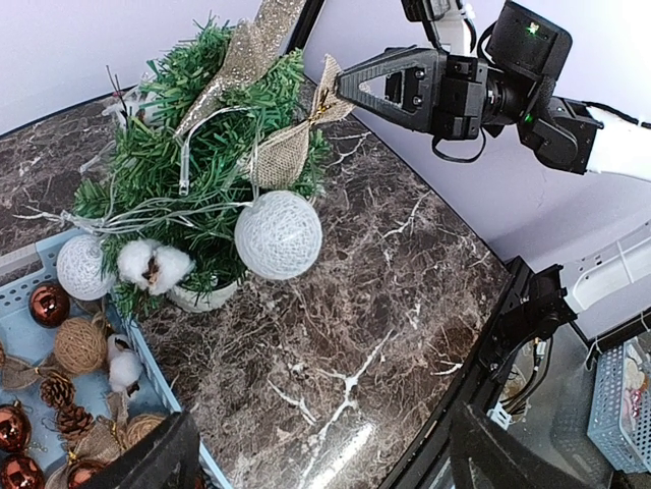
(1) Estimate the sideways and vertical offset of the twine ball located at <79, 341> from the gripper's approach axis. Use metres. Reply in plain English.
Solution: The sideways and vertical offset from the gripper's axis to the twine ball located at <79, 341> is 0.215m to the left and 0.095m down.
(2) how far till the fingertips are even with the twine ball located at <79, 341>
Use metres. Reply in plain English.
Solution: The axial distance from the jaws to the twine ball located at <79, 341> is 0.135m.
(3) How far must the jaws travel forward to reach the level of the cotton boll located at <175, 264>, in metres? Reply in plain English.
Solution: The along-axis distance from the fingertips to the cotton boll located at <175, 264> works out to 0.123m.
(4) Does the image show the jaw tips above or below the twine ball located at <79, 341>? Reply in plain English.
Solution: The jaw tips appear below the twine ball located at <79, 341> in the image.
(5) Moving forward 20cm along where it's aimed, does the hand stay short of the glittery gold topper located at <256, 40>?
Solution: No
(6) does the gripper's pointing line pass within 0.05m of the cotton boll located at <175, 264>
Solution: No
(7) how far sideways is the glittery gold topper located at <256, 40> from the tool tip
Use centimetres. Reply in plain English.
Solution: The sideways correction needed to align the end effector with the glittery gold topper located at <256, 40> is 3.0cm to the left.
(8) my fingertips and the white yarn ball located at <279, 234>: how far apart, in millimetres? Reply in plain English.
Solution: The white yarn ball located at <279, 234> is located 112mm from the end effector's fingertips.
